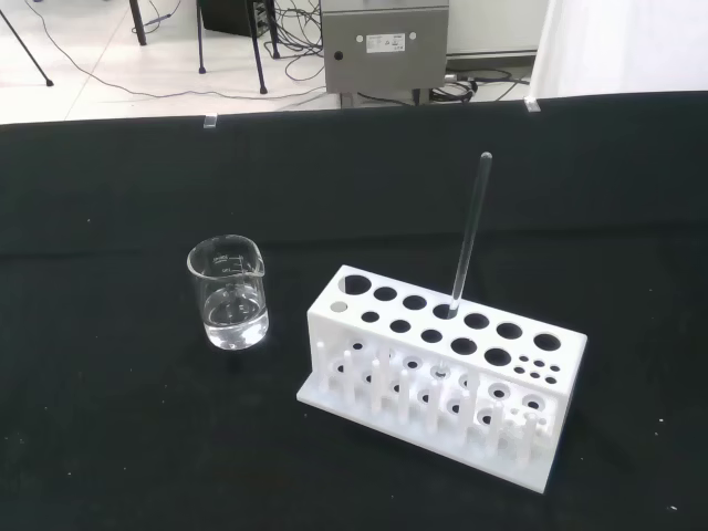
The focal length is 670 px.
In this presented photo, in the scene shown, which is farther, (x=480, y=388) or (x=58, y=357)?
(x=58, y=357)

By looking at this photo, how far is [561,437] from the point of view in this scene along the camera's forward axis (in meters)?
0.594

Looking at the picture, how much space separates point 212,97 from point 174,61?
0.446 m

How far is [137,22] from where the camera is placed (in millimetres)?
3257

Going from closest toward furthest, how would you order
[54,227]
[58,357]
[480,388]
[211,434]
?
[480,388] < [211,434] < [58,357] < [54,227]

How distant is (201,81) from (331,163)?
2186mm

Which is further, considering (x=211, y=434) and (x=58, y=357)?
(x=58, y=357)

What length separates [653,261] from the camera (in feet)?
2.526

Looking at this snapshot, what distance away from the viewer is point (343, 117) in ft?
3.455

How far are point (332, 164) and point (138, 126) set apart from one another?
325 millimetres

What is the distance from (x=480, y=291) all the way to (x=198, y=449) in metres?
0.337

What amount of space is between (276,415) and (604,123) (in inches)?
27.20

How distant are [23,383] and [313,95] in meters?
2.314

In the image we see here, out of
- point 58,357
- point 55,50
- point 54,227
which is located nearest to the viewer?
point 58,357

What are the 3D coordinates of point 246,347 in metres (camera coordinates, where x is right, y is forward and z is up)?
(-0.112, 0.680, -0.082)

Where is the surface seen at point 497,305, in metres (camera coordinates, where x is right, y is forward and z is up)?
(0.149, 0.720, -0.042)

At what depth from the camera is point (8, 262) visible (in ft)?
2.628

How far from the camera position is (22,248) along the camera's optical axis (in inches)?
32.32

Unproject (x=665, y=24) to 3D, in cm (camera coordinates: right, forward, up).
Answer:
(58.6, 129.9, 46.2)

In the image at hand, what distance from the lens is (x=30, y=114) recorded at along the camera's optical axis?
2.740 meters

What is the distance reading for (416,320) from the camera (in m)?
0.583

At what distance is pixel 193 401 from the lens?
0.634 meters

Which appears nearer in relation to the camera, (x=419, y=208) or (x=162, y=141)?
(x=419, y=208)
